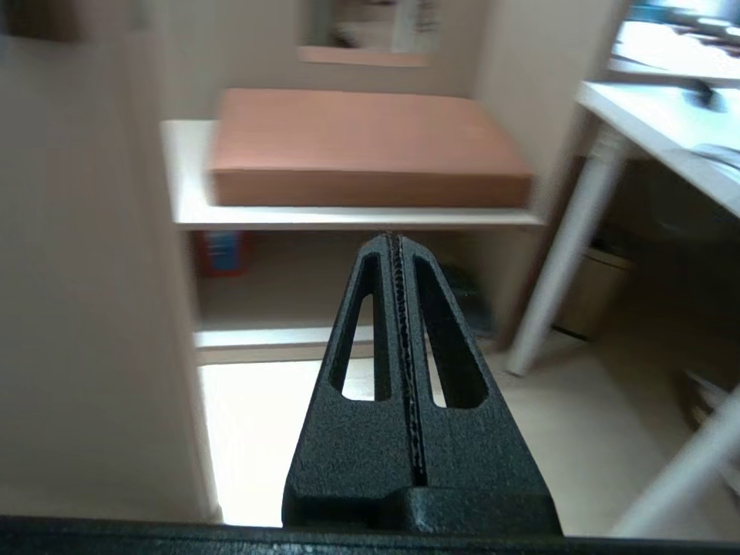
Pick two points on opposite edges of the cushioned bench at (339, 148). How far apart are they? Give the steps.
Physical span ≈ 68.5 cm
Opposite edges: (210, 147), (519, 151)
Span in the image = sqrt((519 - 210)^2 + (151 - 147)^2) = 309 px
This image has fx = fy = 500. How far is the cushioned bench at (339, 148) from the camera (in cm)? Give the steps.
Depth = focal length * physical span / span in the image = 500 * 68.5 / 309 = 110.8 cm
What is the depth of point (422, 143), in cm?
110.9
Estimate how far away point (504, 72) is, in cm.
118.9
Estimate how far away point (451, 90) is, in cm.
136.3
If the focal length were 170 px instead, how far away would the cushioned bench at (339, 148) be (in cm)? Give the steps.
Depth = focal length * physical span / span in the image = 170 * 68.5 / 309 = 37.7 cm
